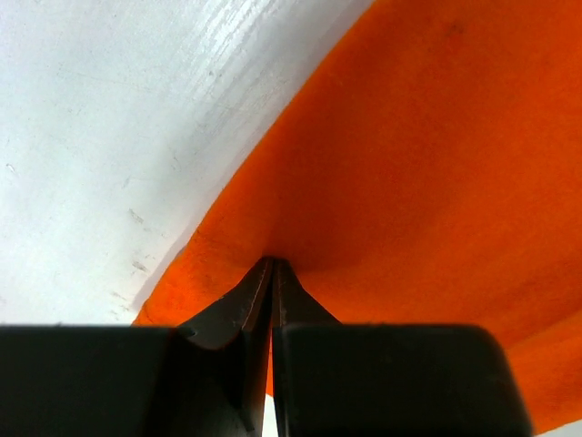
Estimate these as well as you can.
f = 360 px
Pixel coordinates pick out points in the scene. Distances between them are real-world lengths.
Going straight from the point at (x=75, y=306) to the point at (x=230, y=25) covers 17.0 centimetres.
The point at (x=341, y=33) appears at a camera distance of 9.3 centimetres.
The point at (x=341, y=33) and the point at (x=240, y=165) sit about 5.2 centimetres from each other.
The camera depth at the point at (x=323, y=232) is 13.1 centimetres.
